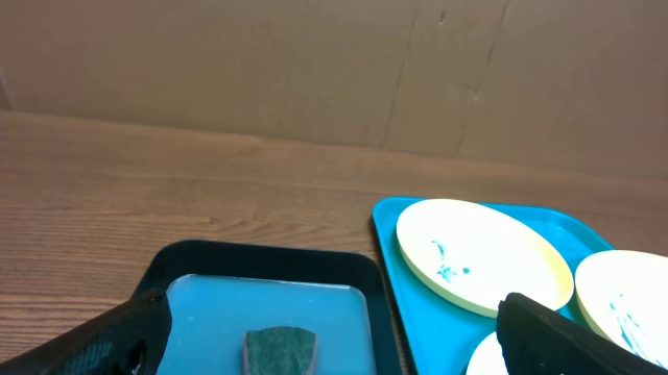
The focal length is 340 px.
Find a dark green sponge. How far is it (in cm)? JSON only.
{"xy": [279, 347], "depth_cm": 23.2}
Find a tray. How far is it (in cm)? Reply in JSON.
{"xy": [446, 329], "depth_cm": 29.5}
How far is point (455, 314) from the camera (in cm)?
31.2
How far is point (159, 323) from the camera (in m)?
0.09
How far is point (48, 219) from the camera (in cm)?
34.8
